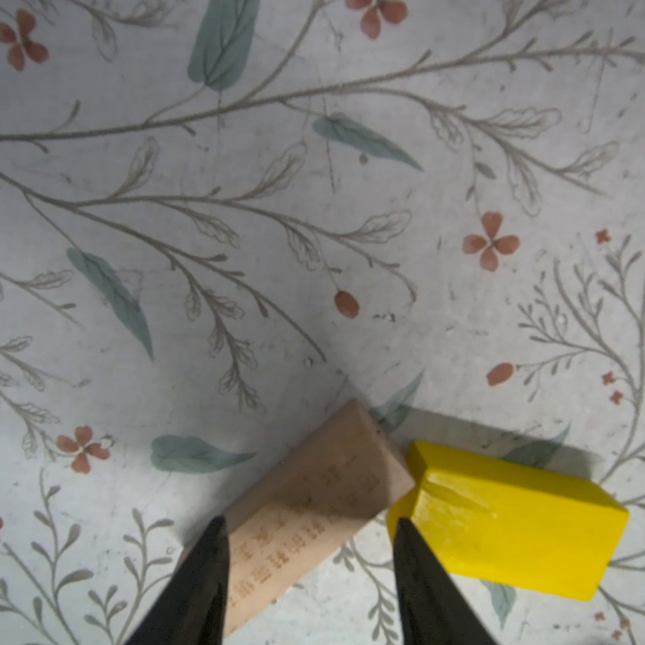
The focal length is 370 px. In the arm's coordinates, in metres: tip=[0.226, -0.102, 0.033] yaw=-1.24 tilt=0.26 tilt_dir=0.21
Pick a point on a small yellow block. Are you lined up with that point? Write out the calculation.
Small yellow block: pixel (523, 527)
Going straight down, the gripper lands at: (308, 516)
Gap right in the picture ≈ 0.059 m
Gap up in the picture ≈ -0.001 m
Picture right, in the arm's axes = (cos(yaw), sin(yaw)) = (cos(-1.24), sin(-1.24)) = (0.325, -0.946)
Picture up, in the arm's axes = (-sin(yaw), cos(yaw)) = (0.946, 0.325)
Move = gap right × picture right + gap up × picture up = 0.059 × (0.325, -0.946) + (-0.001) × (0.946, 0.325) = (0.018, -0.056) m
New position = tip + move = (0.226, -0.102) + (0.018, -0.056) = (0.244, -0.158) m
Distance to move = √(0.018² + (-0.056)²) = 0.059 m
Lined up (within 0.02 m)? 0.059 ≥ 0.02, so no
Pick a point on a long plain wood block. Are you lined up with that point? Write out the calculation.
Long plain wood block: pixel (344, 476)
Going straight down, the gripper lands at: (308, 516)
Gap right in the picture ≈ 0.010 m
Gap up in the picture ≈ 0.013 m
Picture right, in the arm's axes = (cos(yaw), sin(yaw)) = (cos(-1.24), sin(-1.24)) = (0.325, -0.946)
Picture up, in the arm's axes = (-sin(yaw), cos(yaw)) = (0.946, 0.325)
Move = gap right × picture right + gap up × picture up = 0.010 × (0.325, -0.946) + 0.013 × (0.946, 0.325) = (0.016, -0.005) m
New position = tip + move = (0.226, -0.102) + (0.016, -0.005) = (0.242, -0.107) m
Distance to move = √(0.016² + (-0.005)²) = 0.017 m
Lined up (within 0.02 m)? 0.017 < 0.02, so yes
